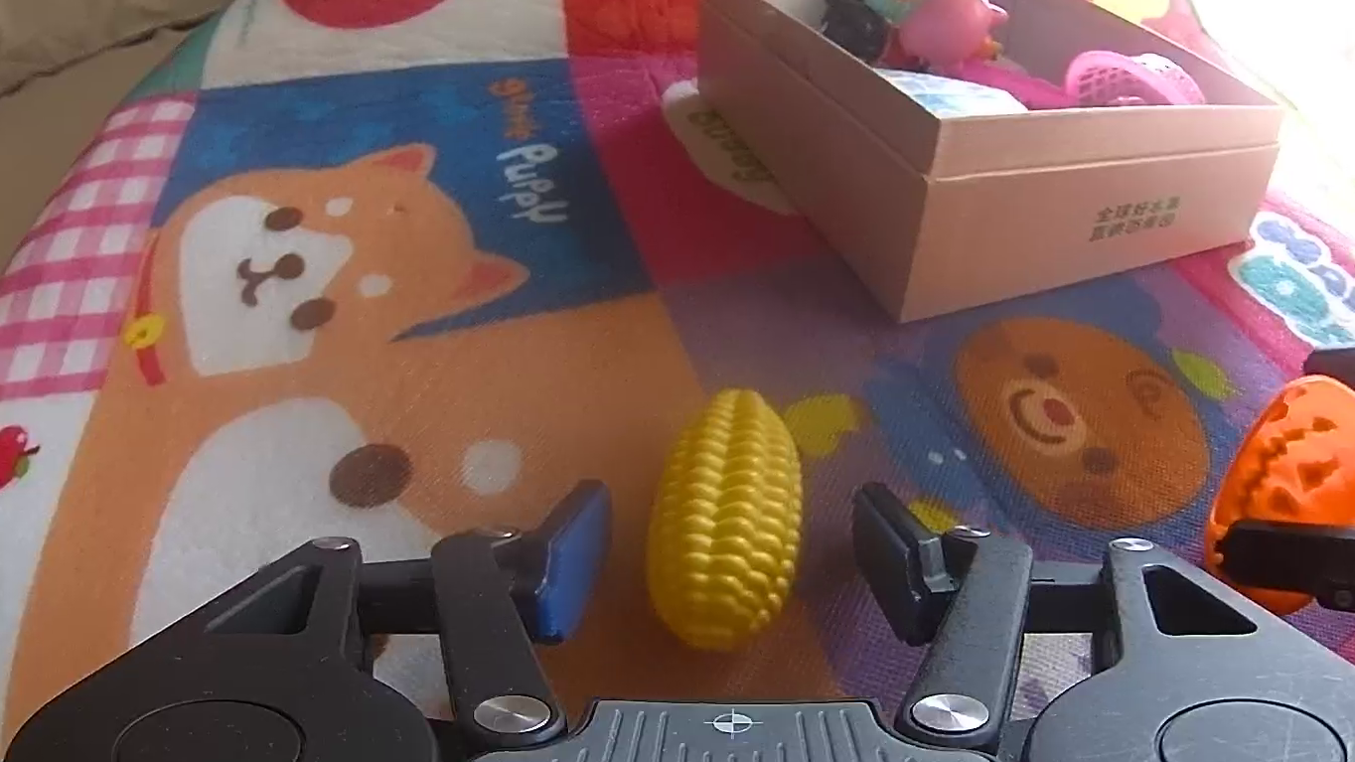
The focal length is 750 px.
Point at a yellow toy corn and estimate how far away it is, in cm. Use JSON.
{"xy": [724, 519], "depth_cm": 12.5}
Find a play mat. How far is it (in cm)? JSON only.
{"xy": [331, 220], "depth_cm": 26.1}
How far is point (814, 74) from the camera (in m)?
0.24
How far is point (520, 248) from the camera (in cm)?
25.4
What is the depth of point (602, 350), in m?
0.21
